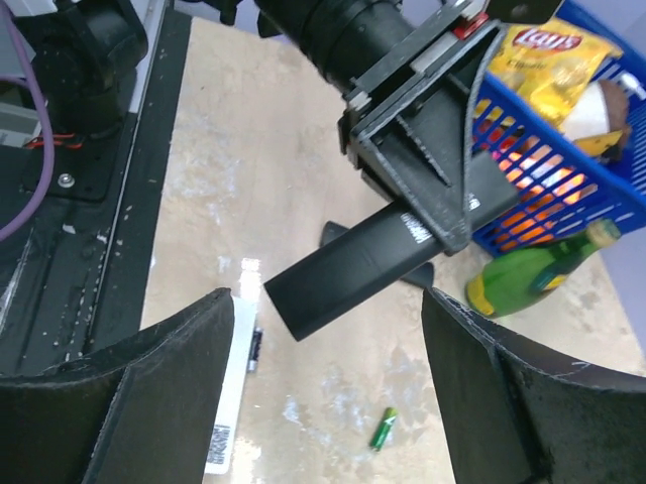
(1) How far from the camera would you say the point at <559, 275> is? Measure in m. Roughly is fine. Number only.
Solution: 0.42
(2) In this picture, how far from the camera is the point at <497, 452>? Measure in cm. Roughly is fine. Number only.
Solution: 8
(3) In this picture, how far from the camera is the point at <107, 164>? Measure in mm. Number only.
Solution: 404
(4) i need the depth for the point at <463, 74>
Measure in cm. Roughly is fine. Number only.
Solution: 21
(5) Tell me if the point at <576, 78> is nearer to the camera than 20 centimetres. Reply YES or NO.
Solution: NO
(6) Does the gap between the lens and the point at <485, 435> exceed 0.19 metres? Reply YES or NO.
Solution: NO
